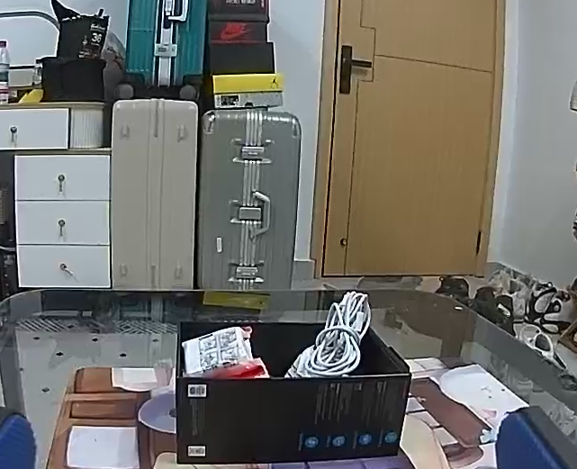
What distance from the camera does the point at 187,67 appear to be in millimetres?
1840

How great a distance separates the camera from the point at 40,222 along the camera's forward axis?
1.789 m

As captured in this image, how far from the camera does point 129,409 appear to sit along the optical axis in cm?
45.5

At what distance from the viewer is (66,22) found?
172.7cm

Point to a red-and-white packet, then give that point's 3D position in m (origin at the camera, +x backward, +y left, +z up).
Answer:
(221,355), at (-0.404, 0.049, -0.090)

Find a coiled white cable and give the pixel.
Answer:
(338, 346)

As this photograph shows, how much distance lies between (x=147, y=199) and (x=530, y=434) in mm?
1835

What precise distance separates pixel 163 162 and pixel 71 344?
1265 millimetres

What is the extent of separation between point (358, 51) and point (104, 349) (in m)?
2.064

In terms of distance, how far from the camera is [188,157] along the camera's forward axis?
184.6 centimetres

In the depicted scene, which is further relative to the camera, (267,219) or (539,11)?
(539,11)

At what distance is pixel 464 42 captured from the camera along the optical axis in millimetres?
2480

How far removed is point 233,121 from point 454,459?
1.561 meters

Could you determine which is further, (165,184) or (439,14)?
(439,14)

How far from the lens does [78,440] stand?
0.395m

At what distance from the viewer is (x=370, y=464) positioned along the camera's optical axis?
40.2 centimetres

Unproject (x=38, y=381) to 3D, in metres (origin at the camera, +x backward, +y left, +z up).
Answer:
(-0.513, 0.256, -0.150)

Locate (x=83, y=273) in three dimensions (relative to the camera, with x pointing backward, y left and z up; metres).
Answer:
(-1.863, 0.725, -0.135)

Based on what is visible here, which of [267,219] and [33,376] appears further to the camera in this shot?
[267,219]

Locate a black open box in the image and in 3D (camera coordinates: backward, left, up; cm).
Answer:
(293,413), at (-39.1, -0.5, -13.1)
